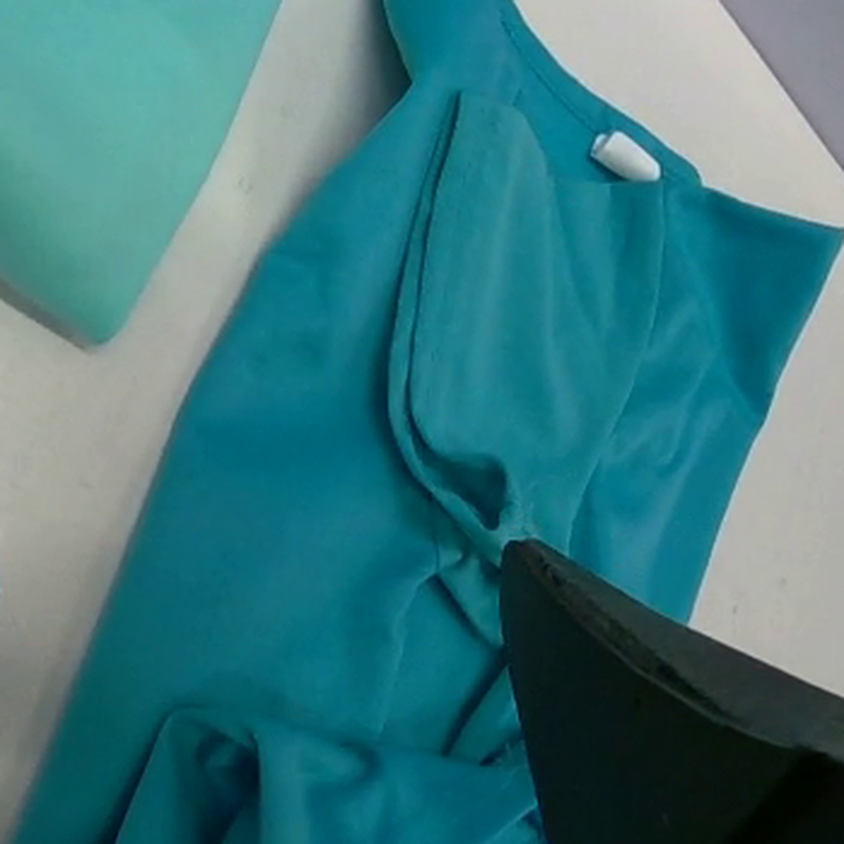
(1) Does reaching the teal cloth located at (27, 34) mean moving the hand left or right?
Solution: Should be left.
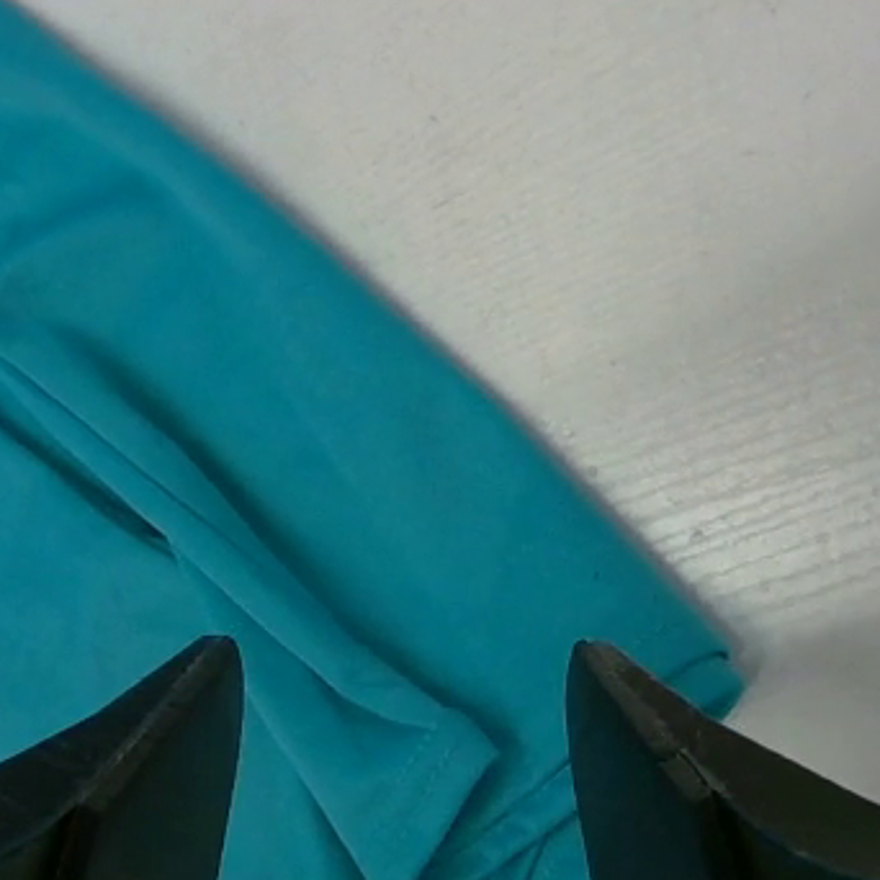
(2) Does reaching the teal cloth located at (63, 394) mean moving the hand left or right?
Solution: Should be left.
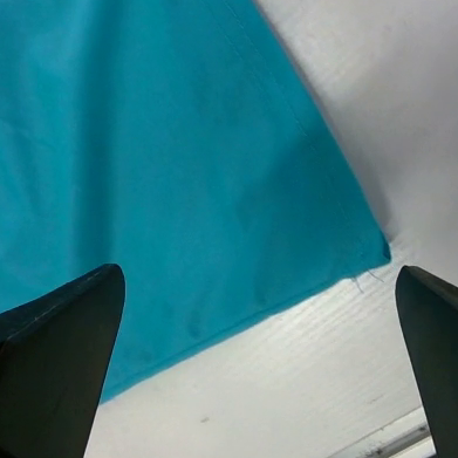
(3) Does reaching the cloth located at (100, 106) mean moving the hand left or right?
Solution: Should be left.
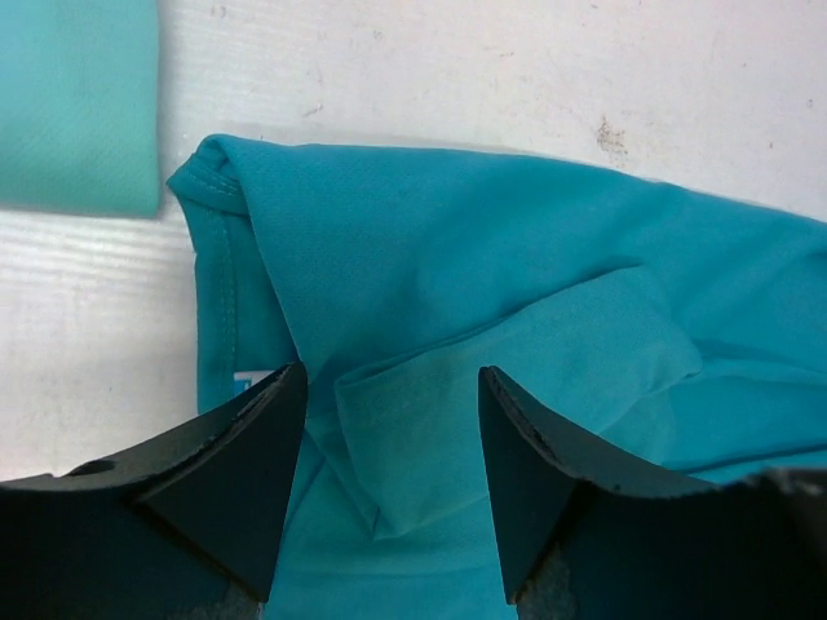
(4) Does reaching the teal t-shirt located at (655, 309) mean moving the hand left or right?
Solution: Should be right.
